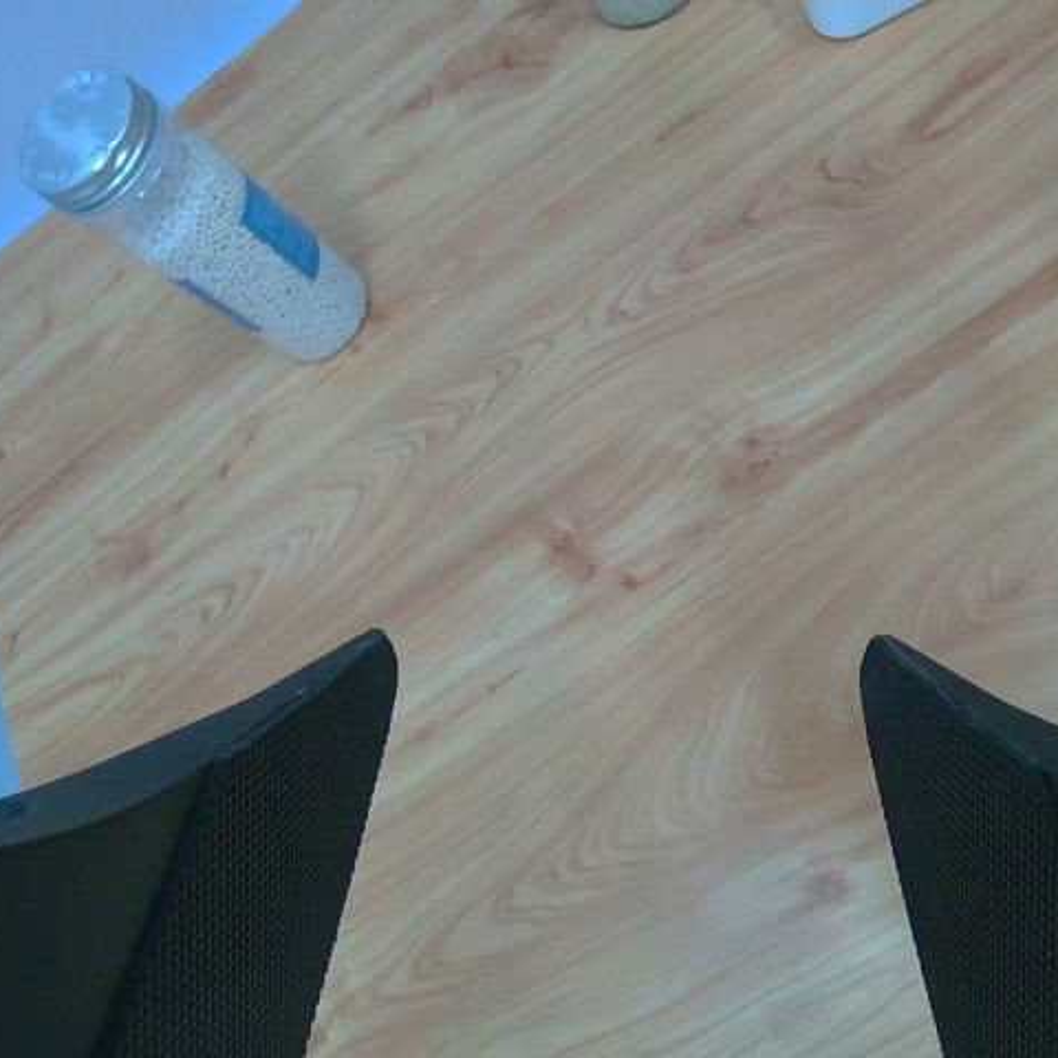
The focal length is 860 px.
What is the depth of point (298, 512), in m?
0.43
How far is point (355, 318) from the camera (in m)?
0.45
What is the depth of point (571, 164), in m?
0.43
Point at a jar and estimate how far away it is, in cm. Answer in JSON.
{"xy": [113, 155], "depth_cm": 32.0}
